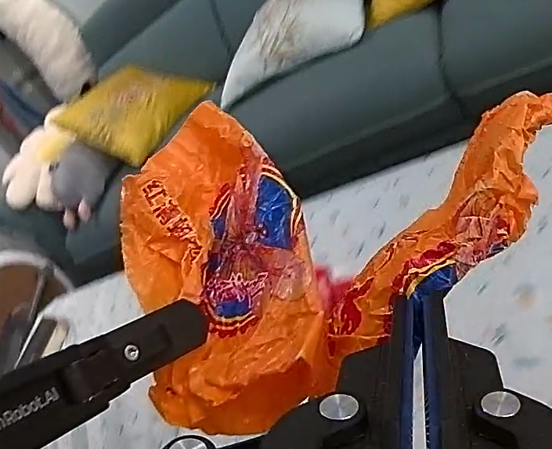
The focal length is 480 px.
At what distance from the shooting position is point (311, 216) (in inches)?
24.08

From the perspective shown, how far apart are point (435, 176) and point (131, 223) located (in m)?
0.38

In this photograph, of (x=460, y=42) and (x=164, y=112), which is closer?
(x=460, y=42)

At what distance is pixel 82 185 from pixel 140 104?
1.034 ft

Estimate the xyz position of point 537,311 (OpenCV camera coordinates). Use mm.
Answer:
(192, 69, 323)

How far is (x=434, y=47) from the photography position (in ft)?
2.83

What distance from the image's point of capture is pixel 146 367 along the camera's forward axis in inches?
6.25

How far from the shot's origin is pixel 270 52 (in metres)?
1.12

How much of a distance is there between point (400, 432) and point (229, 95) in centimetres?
120.1

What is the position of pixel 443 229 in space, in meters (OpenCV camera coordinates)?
(0.044, 0.001, 0.123)

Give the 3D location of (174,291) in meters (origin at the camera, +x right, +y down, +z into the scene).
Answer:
(-0.043, 0.027, 0.198)

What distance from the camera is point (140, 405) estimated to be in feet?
1.93

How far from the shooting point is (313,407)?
0.08 meters

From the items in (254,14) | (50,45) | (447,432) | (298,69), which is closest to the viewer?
(447,432)

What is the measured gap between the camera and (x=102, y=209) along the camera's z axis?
4.846 feet

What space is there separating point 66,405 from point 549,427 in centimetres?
11.2

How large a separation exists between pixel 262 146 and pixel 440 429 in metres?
1.02

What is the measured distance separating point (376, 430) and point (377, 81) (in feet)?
2.98

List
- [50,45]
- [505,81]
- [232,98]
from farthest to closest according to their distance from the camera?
1. [50,45]
2. [232,98]
3. [505,81]

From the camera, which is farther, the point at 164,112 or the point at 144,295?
the point at 164,112

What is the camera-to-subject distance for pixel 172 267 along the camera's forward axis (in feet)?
0.66

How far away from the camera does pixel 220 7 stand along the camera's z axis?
153.0 centimetres

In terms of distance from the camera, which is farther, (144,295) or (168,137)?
(168,137)
